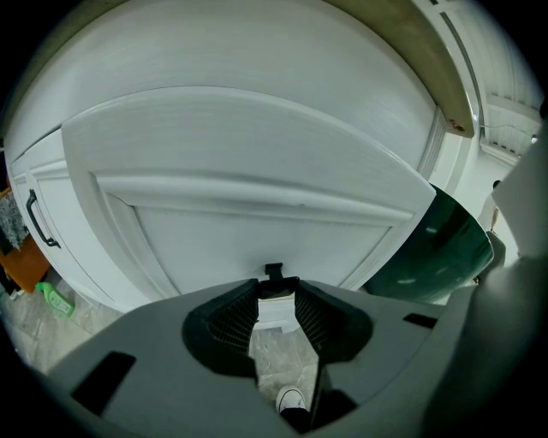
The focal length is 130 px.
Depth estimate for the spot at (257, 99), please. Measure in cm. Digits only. 5.3
